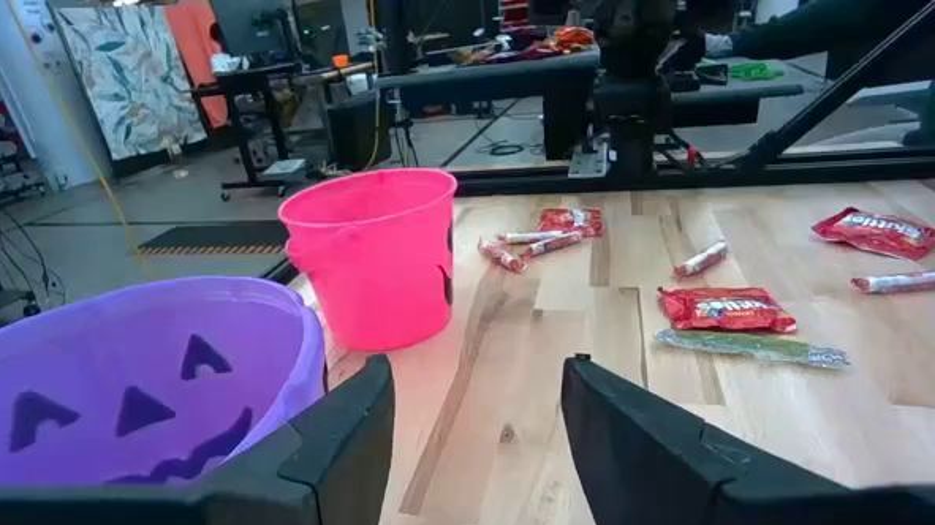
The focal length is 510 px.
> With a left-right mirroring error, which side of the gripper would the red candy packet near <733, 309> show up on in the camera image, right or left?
left
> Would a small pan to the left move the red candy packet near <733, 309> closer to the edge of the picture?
yes
